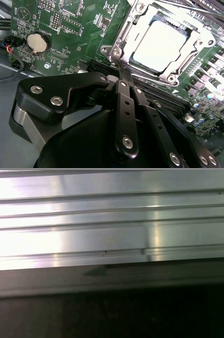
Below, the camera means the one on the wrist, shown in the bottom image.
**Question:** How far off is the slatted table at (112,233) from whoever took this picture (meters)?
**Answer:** Approximately 0.200 m.

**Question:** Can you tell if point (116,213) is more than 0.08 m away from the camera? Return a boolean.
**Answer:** true

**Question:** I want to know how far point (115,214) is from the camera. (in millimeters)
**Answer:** 195 mm from the camera.

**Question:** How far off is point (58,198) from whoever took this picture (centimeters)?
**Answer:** I'd say 19.3 cm.

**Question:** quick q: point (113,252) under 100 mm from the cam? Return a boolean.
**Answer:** false

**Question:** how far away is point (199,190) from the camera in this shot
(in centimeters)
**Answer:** I'd estimate 19.5 cm.

